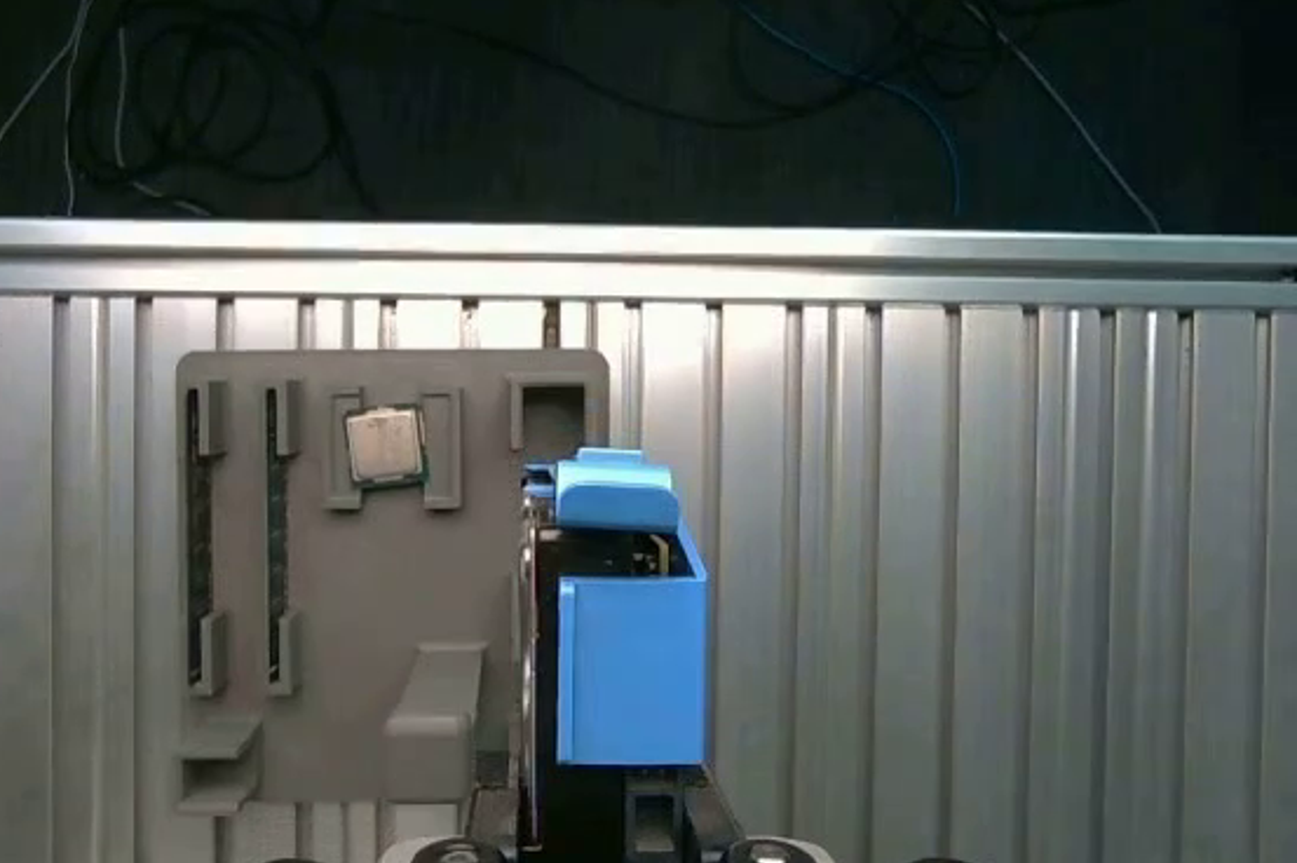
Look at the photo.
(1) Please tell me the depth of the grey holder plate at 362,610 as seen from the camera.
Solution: 17.6 in from the camera.
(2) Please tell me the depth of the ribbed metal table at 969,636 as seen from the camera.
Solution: 18.2 in from the camera.
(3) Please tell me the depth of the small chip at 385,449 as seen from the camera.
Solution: 17.1 in from the camera.
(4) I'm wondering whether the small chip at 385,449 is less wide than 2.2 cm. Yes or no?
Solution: No.
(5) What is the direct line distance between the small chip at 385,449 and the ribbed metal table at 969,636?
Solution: approx 11.9 in
